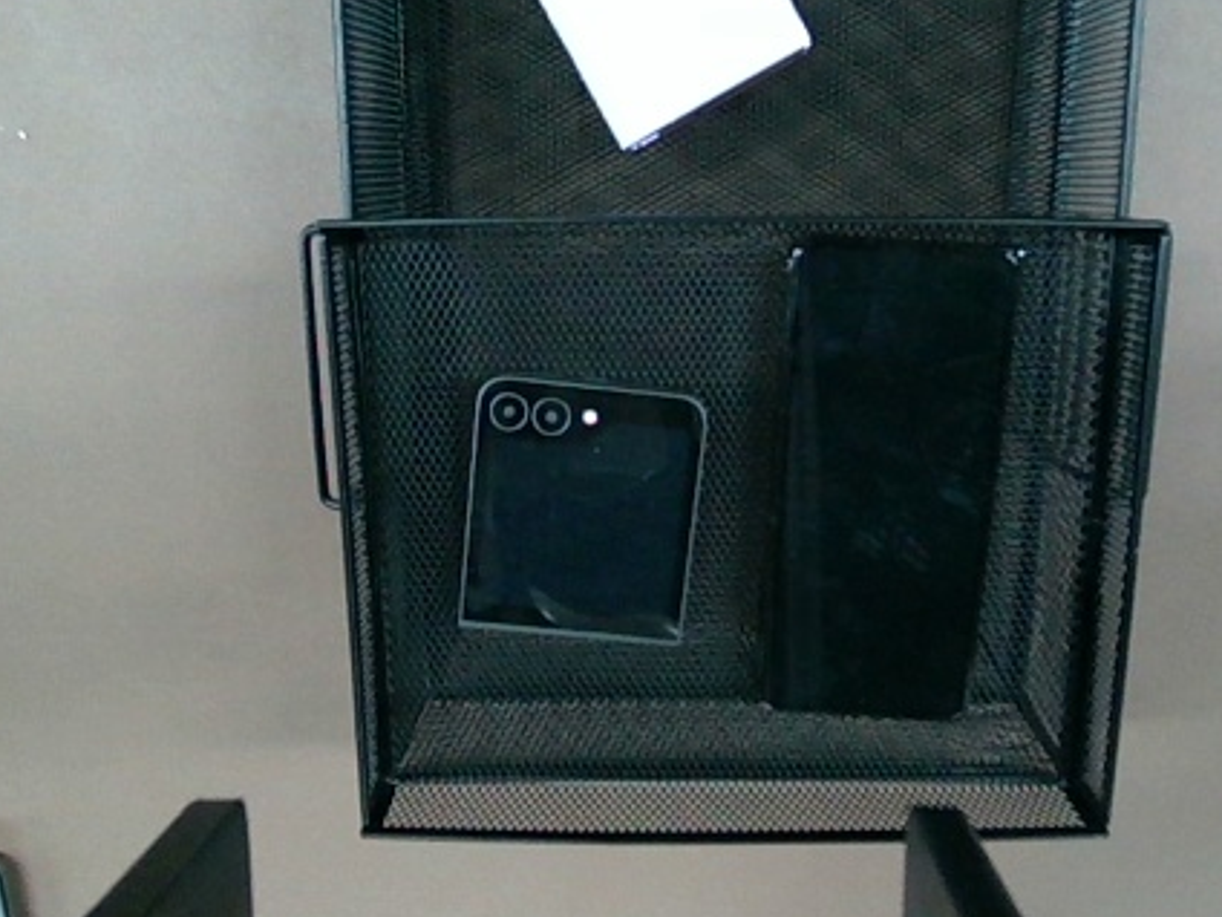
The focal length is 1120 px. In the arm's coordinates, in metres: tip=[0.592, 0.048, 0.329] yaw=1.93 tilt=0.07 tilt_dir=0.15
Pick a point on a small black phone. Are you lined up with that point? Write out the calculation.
Small black phone: pixel (583, 506)
Going straight down, the gripper lands at: (630, 503)
Gap right in the picture ≈ -0.014 m
Gap up in the picture ≈ -0.001 m
Picture right, in the arm's axes = (cos(yaw), sin(yaw)) = (cos(1.93), sin(1.93)) = (-0.352, 0.936)
Picture up, in the arm's axes = (-sin(yaw), cos(yaw)) = (-0.936, -0.352)
Move = gap right × picture right + gap up × picture up = -0.014 × (-0.352, 0.936) + (-0.001) × (-0.936, -0.352) = (0.006, -0.013) m
Target = tip + move = (0.592, 0.048) + (0.006, -0.013) = (0.598, 0.035) m
Length of the move = √(0.006² + (-0.013)²) = 0.014 m
Lined up (within 0.02 m)? 0.014 < 0.02, so yes
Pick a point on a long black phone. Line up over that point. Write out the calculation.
Long black phone: pixel (894, 477)
Going straight down, the gripper lands at: (630, 503)
Gap right in the picture ≈ 0.084 m
Gap up in the picture ≈ 0.008 m
Picture right, in the arm's axes = (cos(yaw), sin(yaw)) = (cos(1.93), sin(1.93)) = (-0.352, 0.936)
Picture up, in the arm's axes = (-sin(yaw), cos(yaw)) = (-0.936, -0.352)
Move = gap right × picture right + gap up × picture up = 0.084 × (-0.352, 0.936) + 0.008 × (-0.936, -0.352) = (-0.037, 0.076) m
Target = tip + move = (0.592, 0.048) + (-0.037, 0.076) = (0.555, 0.124) m
Length of the move = √((-0.037)² + 0.076²) = 0.085 m
Already lined up (within 0.02 m)? 0.085 ≥ 0.02, so no
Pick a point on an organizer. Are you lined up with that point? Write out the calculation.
Organizer: pixel (1113, 312)
Going straight down, the gripper lands at: (630, 503)
Gap right in the picture ≈ 0.153 m
Gap up in the picture ≈ 0.059 m
Picture right, in the arm's axes = (cos(yaw), sin(yaw)) = (cos(1.93), sin(1.93)) = (-0.352, 0.936)
Picture up, in the arm's axes = (-sin(yaw), cos(yaw)) = (-0.936, -0.352)
Move = gap right × picture right + gap up × picture up = 0.153 × (-0.352, 0.936) + 0.059 × (-0.936, -0.352) = (-0.109, 0.122) m
Target = tip + move = (0.592, 0.048) + (-0.109, 0.122) = (0.483, 0.170) m
Length of the move = √((-0.109)² + 0.122²) = 0.164 m
Lined up (within 0.02 m)? 0.164 ≥ 0.02, so no
